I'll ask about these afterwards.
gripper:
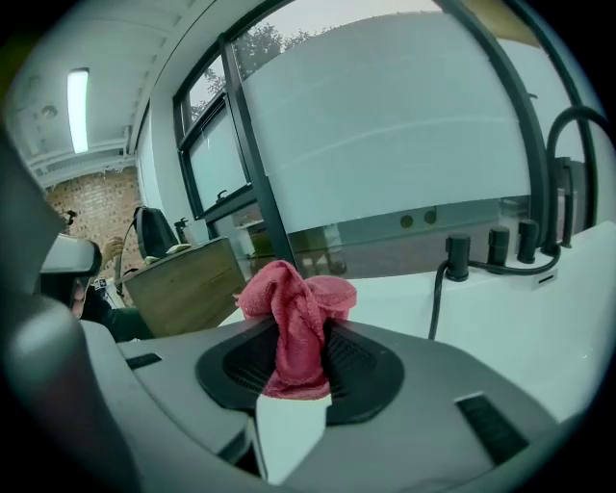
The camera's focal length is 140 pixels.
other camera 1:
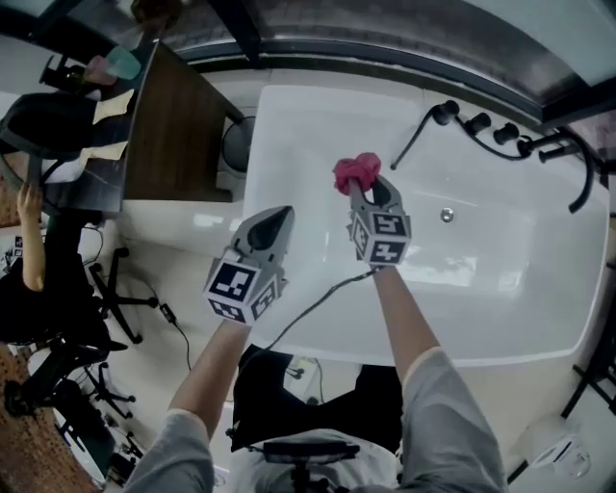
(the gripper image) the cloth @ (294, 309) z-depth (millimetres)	95
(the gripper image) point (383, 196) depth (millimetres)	593
